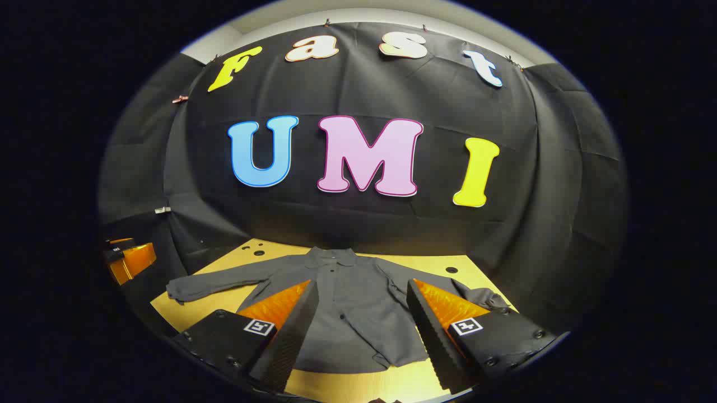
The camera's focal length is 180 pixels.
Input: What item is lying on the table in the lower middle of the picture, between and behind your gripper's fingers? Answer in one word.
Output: Shirt
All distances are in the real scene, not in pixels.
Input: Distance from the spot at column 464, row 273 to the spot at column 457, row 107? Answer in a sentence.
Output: As the crow flies, the spot at column 457, row 107 to the spot at column 464, row 273 is 76.0 centimeters.
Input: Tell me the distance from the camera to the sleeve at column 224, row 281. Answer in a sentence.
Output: In camera coordinates, the sleeve at column 224, row 281 has a depth of 43.7 centimeters.
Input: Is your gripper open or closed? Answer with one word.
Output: Open
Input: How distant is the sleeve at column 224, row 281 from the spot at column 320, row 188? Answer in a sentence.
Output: A straight line from the spot at column 320, row 188 to the sleeve at column 224, row 281 would be 54.5 centimeters long.
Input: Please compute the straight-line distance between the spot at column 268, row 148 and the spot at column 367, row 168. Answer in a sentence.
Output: A straight line from the spot at column 268, row 148 to the spot at column 367, row 168 would be 40.1 centimeters long.
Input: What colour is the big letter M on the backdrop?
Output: Pinkish purple
